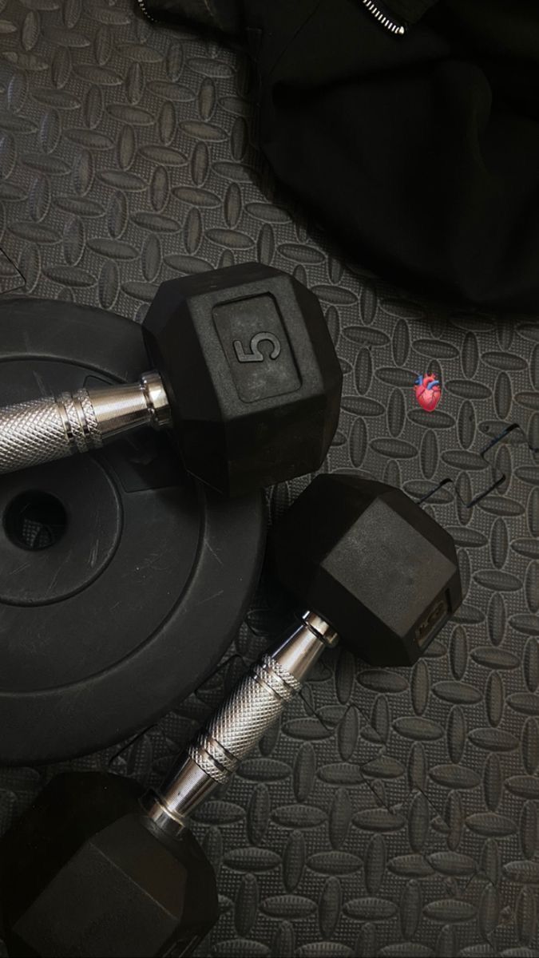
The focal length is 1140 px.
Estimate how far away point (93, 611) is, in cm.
54.3
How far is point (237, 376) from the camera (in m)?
0.488
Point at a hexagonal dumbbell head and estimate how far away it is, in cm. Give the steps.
Location: (246, 374)
Edge pixels: (213, 273), (278, 480)
Span in the image = sqrt((278 - 213)^2 + (480 - 273)^2) = 217 px
Real span ≈ 9.4 cm
Distance from the camera = focal length * real span / span in the image = 1140 * 9.4 / 217 = 49.4 cm
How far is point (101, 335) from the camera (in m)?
0.559
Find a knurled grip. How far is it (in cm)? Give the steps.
Location: (243, 718)
Edge pixels: (203, 770), (283, 669)
Span in the image = sqrt((283 - 203)^2 + (770 - 669)^2) = 129 px
Real span ≈ 6.1 cm
Distance from the camera = focal length * real span / span in the image = 1140 * 6.1 / 129 = 53.9 cm
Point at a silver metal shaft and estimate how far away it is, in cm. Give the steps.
Location: (239, 723)
Edge pixels: (154, 823), (325, 622)
Span in the image = sqrt((325 - 154)^2 + (823 - 622)^2) = 264 px
Real span ≈ 12.5 cm
Distance from the camera = focal length * real span / span in the image = 1140 * 12.5 / 264 = 54.0 cm
